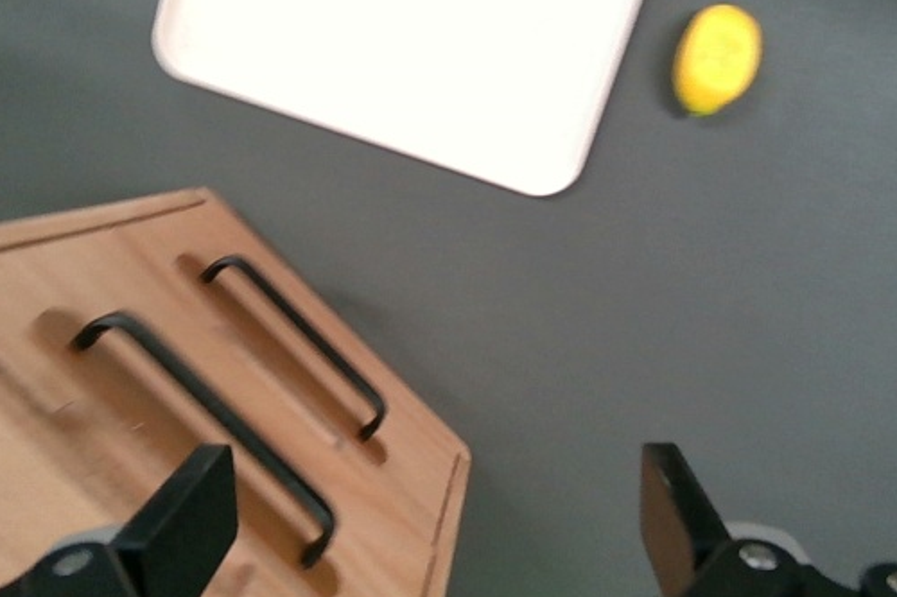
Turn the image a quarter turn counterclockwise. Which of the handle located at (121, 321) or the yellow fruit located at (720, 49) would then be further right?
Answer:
The handle.
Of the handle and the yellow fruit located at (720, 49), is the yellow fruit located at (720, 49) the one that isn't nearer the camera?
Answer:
Yes.
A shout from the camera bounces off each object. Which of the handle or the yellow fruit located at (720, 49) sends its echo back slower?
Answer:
The yellow fruit.
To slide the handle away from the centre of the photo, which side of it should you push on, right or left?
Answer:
Right.
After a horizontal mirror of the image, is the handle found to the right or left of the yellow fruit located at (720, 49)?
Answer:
Right.
